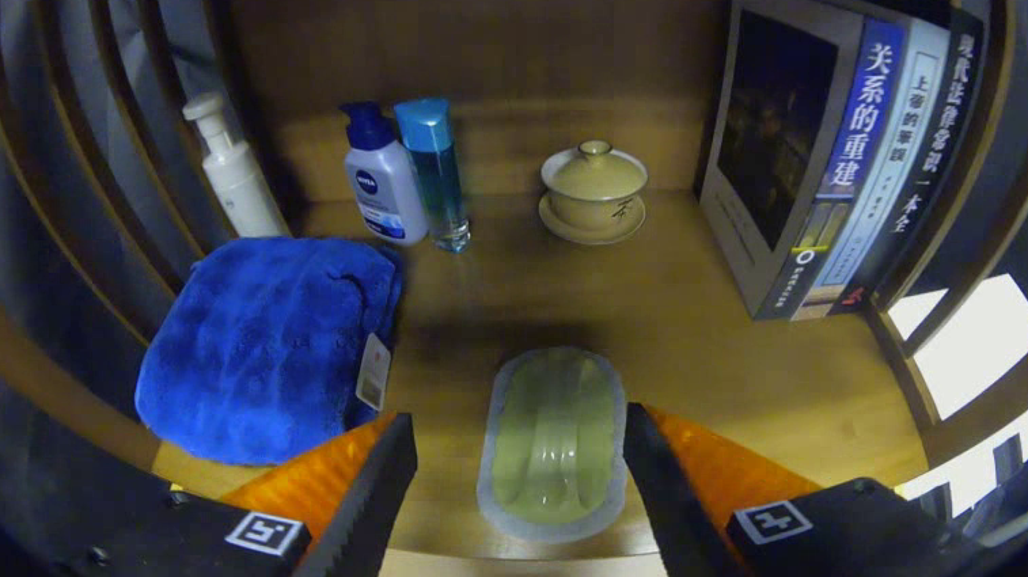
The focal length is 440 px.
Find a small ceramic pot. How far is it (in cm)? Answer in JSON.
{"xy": [592, 177], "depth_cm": 33.5}
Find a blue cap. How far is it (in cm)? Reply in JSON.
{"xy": [424, 116], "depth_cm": 28.5}
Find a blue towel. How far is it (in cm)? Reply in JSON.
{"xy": [249, 374], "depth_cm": 22.1}
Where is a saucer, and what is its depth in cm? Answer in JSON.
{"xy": [592, 238], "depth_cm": 36.3}
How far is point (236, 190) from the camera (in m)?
0.314
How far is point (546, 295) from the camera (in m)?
0.336
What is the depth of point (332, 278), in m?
0.254
